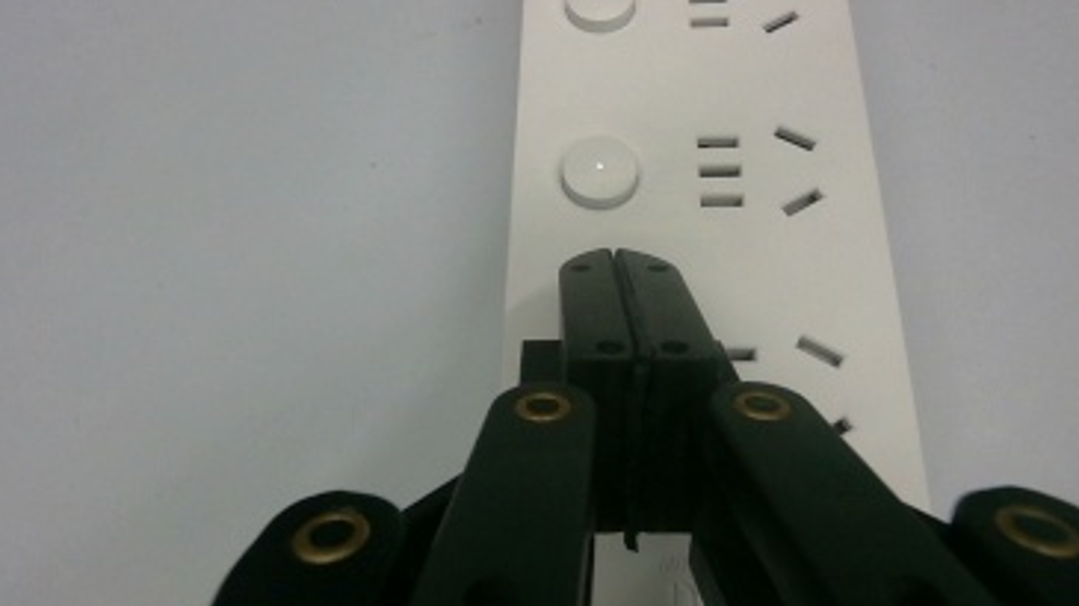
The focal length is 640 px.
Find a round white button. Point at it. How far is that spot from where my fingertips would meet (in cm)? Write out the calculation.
Where the fingertips would meet: pixel (625, 351), depth ≈ 11.2 cm
Round white button: pixel (601, 169), depth ≈ 12.5 cm
Ahead = object depth - fingertip depth = 12.5 - 11.2 = 1.3 cm
Right of the fingertips ≈ -0.3 cm
Down from the fingertips ≈ -3.5 cm
Straight-line distance = √(ahead² + right² + down²) = √(1.3² + (-0.3)² + (-3.5)²) = 3.7 cm
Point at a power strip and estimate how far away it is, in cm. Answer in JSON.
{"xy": [710, 208], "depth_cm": 12.2}
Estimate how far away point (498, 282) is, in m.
0.155
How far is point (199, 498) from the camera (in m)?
0.142
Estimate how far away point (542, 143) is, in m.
0.131
